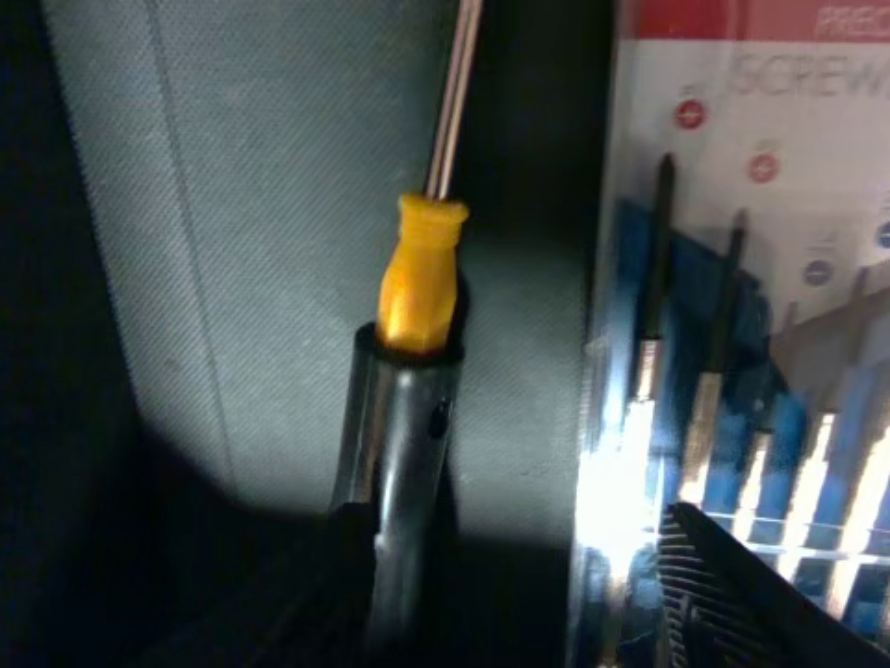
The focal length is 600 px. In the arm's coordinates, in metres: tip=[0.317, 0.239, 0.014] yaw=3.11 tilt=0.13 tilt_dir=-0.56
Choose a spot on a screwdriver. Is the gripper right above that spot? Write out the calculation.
Screwdriver: at (403, 379)
Spot straight below the gripper: (528, 470)
Gap right in the image ≈ -0.020 m
Gap up in the image ≈ 0.024 m
Image right, in the arm's axes = (cos(yaw), sin(yaw)) = (cos(3.11), sin(3.11)) = (-1.000, 0.032)
Image up, in the arm's axes = (-sin(yaw), cos(yaw)) = (-0.032, -1.000)
Move = gap right * image right + gap up * image up = -0.020 * (-1.000, 0.032) + 0.024 * (-0.032, -1.000) = (0.019, -0.025) m
New position = tip + move = (0.317, 0.239) + (0.019, -0.025) = (0.336, 0.214) m
Length of the move = sqrt(0.019^2 + (-0.025)^2) = 0.031 m
Lined up (within 0.02 m)? 0.031 >= 0.02, so no
